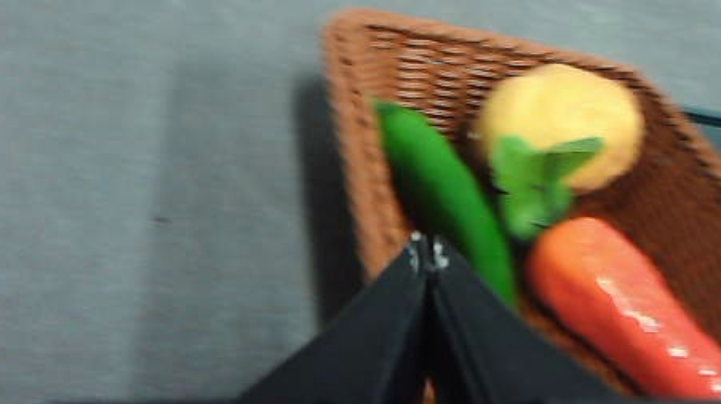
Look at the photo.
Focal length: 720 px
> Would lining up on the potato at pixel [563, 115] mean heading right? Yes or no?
Yes
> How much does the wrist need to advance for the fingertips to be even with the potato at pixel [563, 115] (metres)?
0.205 metres
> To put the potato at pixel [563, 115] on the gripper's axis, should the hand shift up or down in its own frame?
Down
